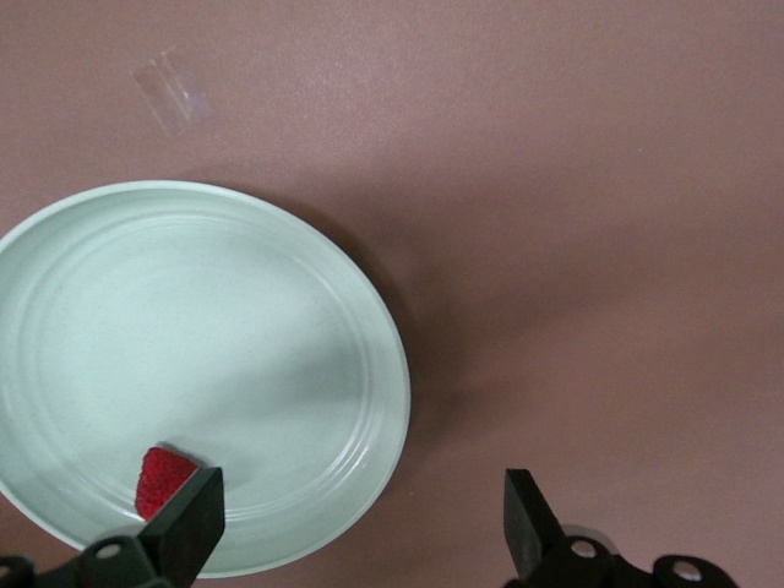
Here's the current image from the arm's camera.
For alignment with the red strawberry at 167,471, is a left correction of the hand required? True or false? True.
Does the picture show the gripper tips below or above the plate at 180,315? Below.
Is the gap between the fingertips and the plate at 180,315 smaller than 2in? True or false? False.
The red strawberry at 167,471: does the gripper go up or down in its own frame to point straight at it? down
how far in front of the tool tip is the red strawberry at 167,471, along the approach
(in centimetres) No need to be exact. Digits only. 6
